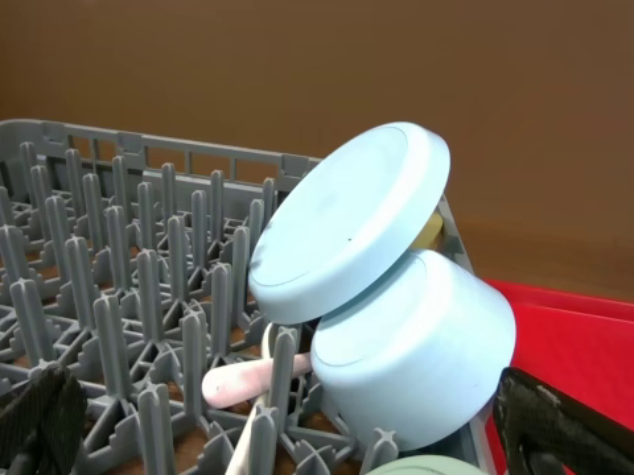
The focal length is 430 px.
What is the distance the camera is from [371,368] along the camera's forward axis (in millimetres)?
207

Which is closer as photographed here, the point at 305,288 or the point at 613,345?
the point at 305,288

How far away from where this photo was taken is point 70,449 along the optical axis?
8.8 centimetres

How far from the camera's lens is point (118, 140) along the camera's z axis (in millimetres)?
470

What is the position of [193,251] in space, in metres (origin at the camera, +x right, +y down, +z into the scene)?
(-0.118, 0.013, 0.402)

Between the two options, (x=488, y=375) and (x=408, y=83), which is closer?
(x=488, y=375)

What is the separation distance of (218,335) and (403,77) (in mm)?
396

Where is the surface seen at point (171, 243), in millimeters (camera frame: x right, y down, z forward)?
(-119, 5, 341)

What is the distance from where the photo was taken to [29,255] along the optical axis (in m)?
0.406

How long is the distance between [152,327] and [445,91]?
0.437 metres

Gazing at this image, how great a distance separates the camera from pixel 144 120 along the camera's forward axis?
60.0 centimetres

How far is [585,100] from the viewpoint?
52.4cm

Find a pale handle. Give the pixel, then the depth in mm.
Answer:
(250, 383), 236 mm

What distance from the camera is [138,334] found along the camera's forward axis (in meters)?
0.315

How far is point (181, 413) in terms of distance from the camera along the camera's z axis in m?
0.262

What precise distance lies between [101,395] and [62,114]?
503 mm

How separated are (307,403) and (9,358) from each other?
20.9 cm

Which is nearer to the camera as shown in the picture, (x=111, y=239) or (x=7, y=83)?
(x=111, y=239)
